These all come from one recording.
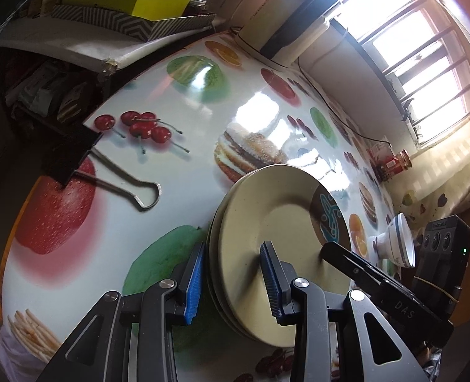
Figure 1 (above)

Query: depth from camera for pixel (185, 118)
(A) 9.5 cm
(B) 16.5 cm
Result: (B) 16.5 cm
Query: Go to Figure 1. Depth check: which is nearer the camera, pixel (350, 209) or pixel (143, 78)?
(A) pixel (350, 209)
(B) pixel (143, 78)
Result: (B) pixel (143, 78)
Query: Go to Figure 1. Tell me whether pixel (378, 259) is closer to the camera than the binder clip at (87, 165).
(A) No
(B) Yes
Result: (A) No
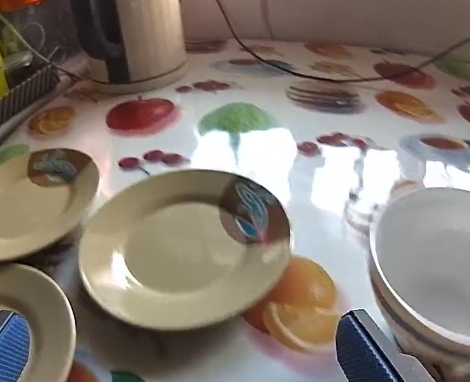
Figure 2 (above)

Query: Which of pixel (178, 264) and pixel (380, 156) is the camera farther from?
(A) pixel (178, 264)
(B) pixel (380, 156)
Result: (B) pixel (380, 156)
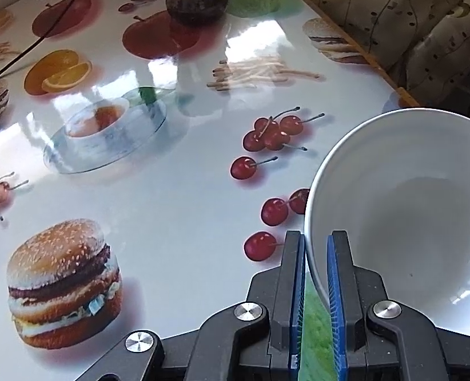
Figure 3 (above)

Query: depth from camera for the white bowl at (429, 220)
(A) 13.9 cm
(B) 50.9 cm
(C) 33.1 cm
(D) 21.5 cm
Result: (A) 13.9 cm
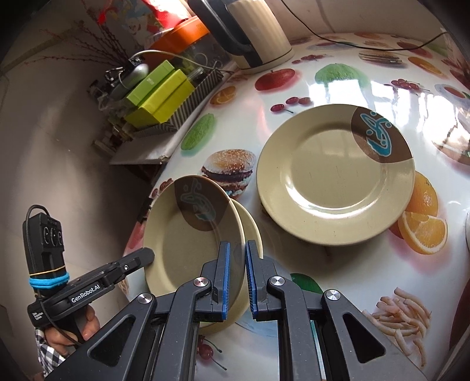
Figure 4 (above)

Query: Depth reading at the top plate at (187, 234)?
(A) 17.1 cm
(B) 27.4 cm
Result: (A) 17.1 cm
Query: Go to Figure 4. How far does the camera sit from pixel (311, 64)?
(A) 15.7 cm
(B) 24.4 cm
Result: (B) 24.4 cm
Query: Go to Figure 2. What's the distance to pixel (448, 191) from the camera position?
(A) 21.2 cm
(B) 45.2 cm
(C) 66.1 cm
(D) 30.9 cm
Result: (A) 21.2 cm
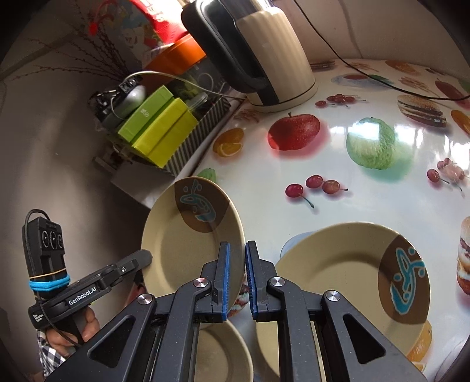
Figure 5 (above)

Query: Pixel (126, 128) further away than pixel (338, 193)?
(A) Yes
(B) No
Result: (A) Yes
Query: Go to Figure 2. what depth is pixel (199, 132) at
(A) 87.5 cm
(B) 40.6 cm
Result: (B) 40.6 cm
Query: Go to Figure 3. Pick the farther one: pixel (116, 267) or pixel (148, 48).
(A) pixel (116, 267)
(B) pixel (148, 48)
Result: (B) pixel (148, 48)
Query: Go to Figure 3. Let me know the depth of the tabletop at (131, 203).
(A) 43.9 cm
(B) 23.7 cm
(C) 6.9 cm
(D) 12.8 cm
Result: (B) 23.7 cm
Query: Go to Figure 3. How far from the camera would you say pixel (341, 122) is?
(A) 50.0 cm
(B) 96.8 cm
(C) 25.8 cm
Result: (C) 25.8 cm
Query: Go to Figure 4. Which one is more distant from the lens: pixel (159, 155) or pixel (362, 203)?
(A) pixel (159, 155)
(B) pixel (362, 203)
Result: (A) pixel (159, 155)
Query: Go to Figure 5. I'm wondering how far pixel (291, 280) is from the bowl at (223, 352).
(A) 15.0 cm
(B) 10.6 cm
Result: (B) 10.6 cm
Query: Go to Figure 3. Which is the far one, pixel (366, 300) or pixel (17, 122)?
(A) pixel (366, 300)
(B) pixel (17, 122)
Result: (B) pixel (17, 122)
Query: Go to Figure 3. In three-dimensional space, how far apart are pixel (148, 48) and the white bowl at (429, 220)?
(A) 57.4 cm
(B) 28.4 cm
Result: (B) 28.4 cm
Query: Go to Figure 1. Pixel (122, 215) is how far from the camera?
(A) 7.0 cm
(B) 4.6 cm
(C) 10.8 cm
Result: (C) 10.8 cm
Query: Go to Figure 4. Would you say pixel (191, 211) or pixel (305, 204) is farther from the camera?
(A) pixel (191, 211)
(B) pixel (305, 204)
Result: (A) pixel (191, 211)
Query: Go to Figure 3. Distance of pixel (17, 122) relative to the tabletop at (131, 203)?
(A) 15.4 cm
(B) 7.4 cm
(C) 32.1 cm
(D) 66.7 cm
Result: (A) 15.4 cm
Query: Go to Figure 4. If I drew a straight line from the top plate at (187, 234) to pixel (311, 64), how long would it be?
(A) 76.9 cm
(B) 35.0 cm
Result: (B) 35.0 cm
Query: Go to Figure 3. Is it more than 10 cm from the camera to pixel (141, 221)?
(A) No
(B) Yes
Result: (B) Yes
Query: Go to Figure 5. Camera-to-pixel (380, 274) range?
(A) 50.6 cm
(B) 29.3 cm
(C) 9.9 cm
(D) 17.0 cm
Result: (C) 9.9 cm
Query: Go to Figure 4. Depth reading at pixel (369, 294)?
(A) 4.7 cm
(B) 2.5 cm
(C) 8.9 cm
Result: (C) 8.9 cm
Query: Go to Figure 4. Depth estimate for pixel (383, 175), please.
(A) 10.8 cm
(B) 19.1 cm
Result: (A) 10.8 cm
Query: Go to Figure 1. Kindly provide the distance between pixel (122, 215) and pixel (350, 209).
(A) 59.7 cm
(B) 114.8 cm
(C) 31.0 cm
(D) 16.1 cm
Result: (C) 31.0 cm
